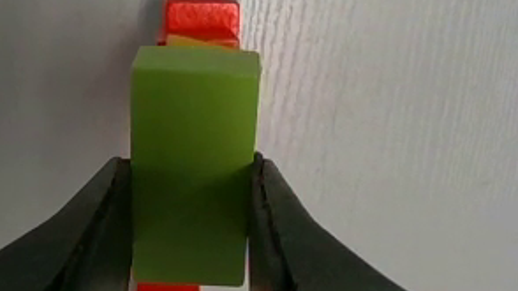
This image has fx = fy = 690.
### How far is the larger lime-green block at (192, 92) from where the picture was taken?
About 0.13 metres from the camera.

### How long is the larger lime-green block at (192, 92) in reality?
around 0.05 metres

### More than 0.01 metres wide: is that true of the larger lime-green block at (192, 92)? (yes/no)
Yes.

